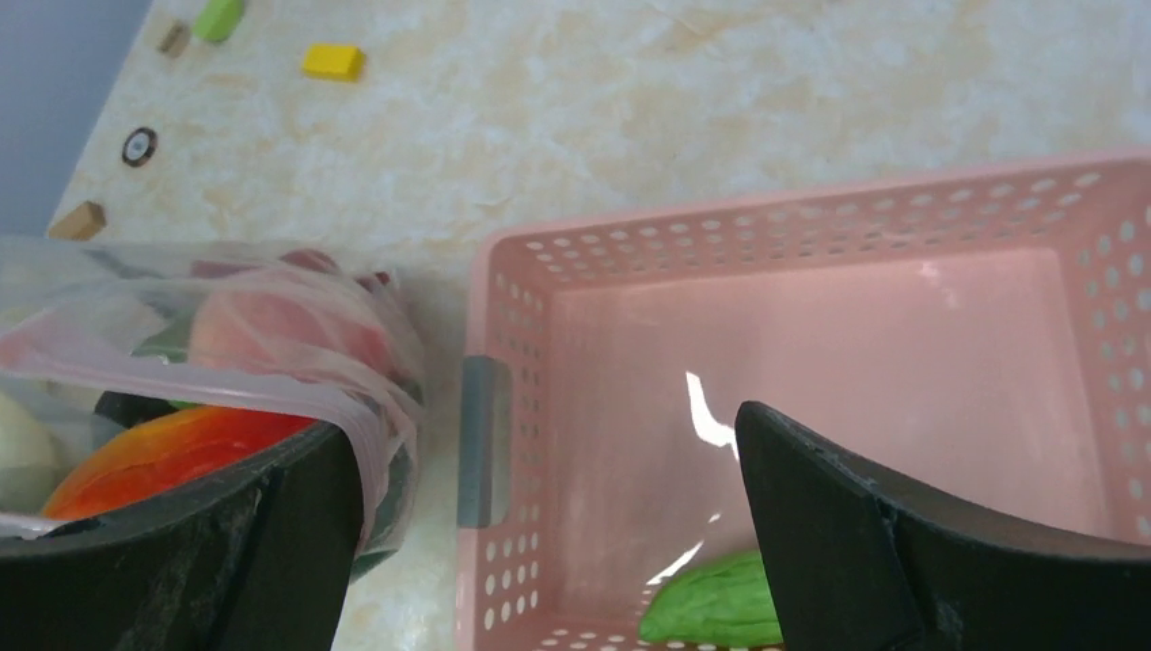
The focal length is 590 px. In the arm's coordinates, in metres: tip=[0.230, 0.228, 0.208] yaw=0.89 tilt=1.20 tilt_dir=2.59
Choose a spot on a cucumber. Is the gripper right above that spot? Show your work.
Cucumber: at (713, 606)
Spot straight below the gripper: (674, 468)
Error right in the picture ≈ 0.020 m
Error up in the picture ≈ -0.065 m
Picture right, in the arm's axes = (cos(yaw), sin(yaw)) = (cos(0.89), sin(0.89)) = (0.629, 0.777)
Picture up, in the arm's axes = (-sin(yaw), cos(yaw)) = (-0.777, 0.629)
Move = error right × picture right + error up × picture up = 0.020 × (0.629, 0.777) + (-0.065) × (-0.777, 0.629) = (0.063, -0.025) m
Goal = tip + move = (0.230, 0.228) + (0.063, -0.025) = (0.293, 0.203) m
Length of the move = √(0.063² + (-0.025)²) = 0.068 m
Lined up (within 0.02 m)? 0.068 ≥ 0.02, so no
